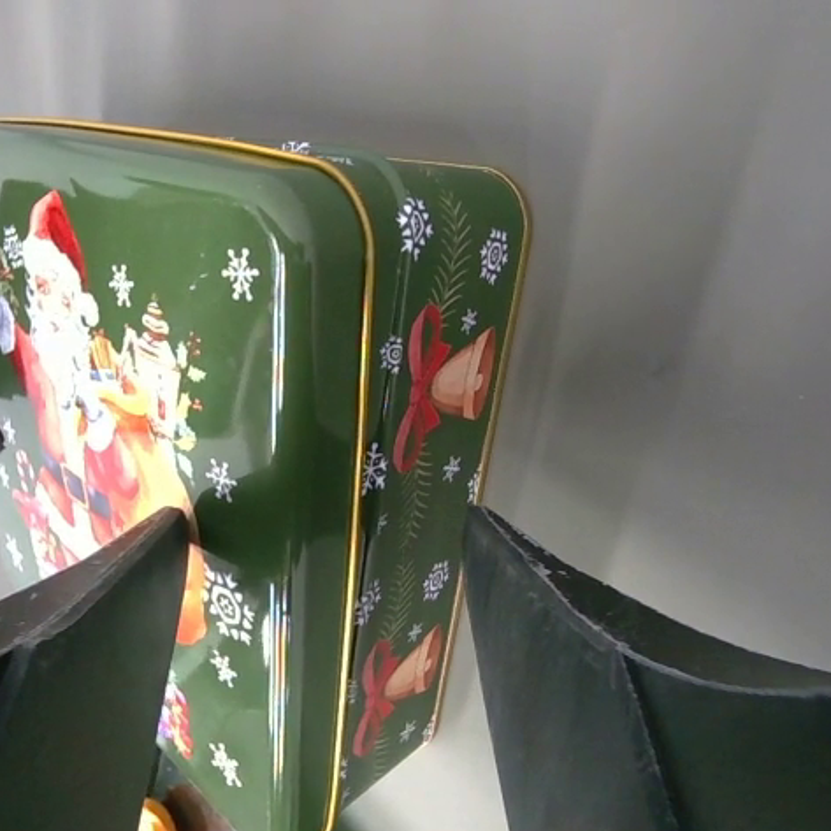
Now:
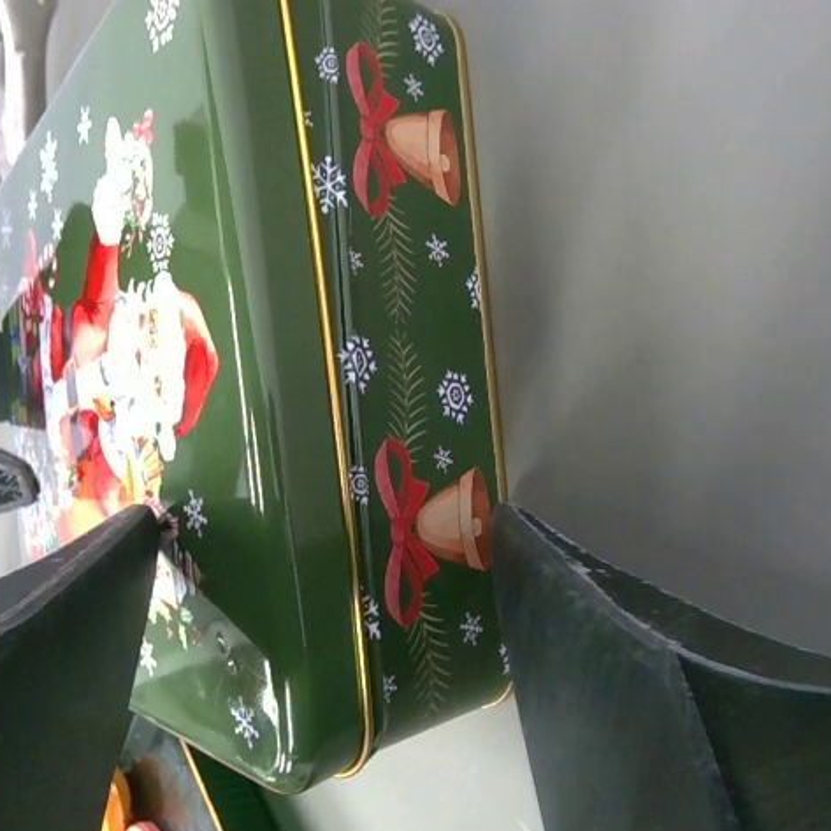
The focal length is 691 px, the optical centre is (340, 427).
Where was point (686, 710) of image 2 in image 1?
on the gripper
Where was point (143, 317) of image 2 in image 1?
moved
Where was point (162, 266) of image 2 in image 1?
moved
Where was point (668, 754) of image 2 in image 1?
on the gripper
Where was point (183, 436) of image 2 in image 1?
moved
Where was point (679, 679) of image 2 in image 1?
on the gripper
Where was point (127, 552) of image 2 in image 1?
on the gripper
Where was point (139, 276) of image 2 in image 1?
moved
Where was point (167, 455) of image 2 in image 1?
moved
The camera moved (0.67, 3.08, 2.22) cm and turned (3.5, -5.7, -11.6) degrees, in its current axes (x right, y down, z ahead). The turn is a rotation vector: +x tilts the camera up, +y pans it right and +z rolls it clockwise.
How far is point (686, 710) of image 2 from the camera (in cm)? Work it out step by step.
In image 1: it moves with the camera, so can't triangulate
Depth ≈ 6.7 cm
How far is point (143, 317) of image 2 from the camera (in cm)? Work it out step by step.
In image 1: it moved, so can't triangulate
Depth ≈ 14.9 cm
